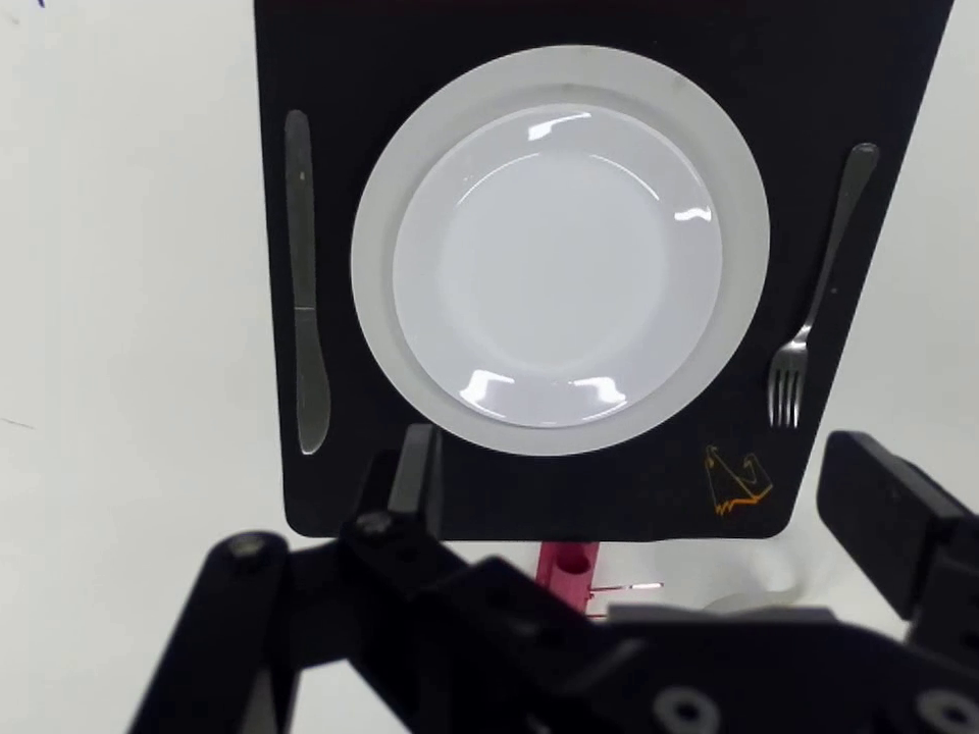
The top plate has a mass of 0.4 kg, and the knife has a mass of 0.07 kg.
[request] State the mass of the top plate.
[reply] The top plate has a mass of 0.4 kg.
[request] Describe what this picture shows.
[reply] Seen from above past a dark gripper, a black mat on a white surface holds two stacked white plates with a knife on the left and a fork on the right.
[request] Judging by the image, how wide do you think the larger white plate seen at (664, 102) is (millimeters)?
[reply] 237
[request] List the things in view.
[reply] Two plates, knife, fork, black mat, pink object, white surface, dark gripper
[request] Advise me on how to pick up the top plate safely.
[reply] Grip it firmly by the rim and lift it slowly and level, since its glossy surface may be slippery.
